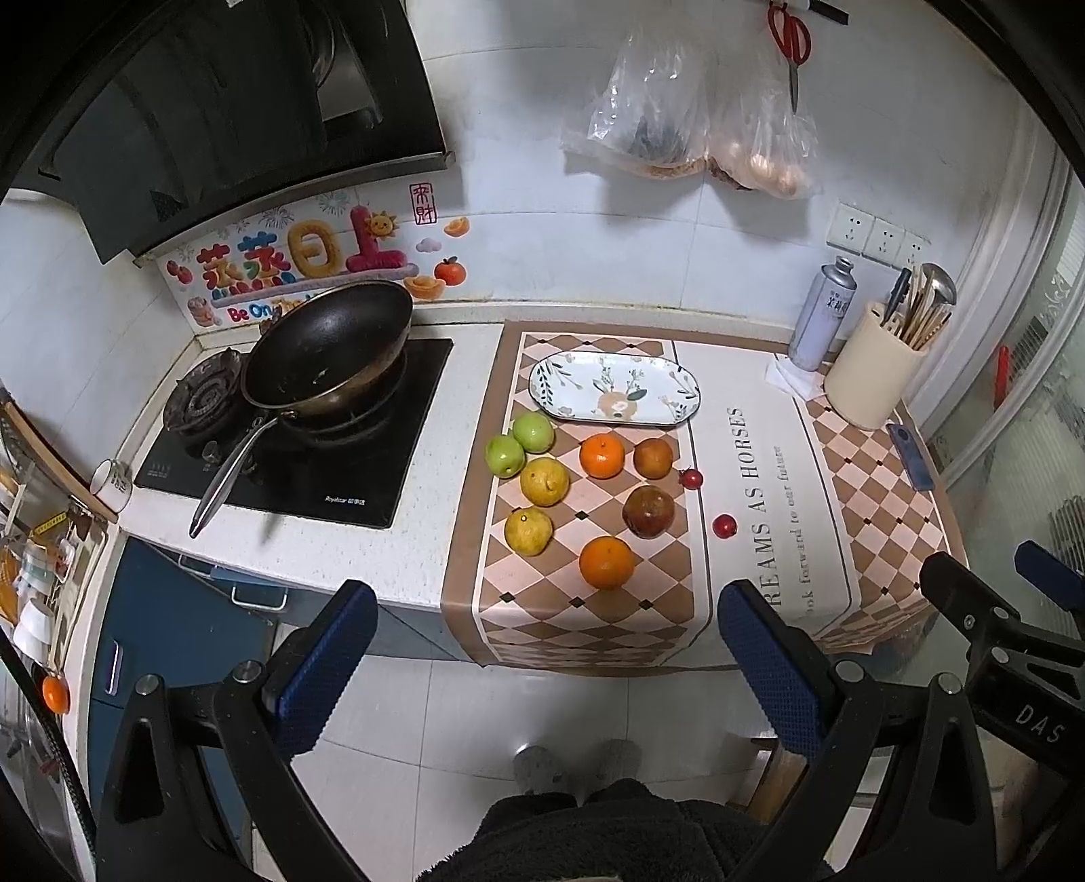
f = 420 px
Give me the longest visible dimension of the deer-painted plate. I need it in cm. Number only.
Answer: 28
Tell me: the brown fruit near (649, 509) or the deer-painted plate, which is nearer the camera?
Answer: brown fruit
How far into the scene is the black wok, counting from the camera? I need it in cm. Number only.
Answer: 66
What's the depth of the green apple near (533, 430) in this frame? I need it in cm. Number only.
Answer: 58
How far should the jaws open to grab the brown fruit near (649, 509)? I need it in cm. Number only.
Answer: 6
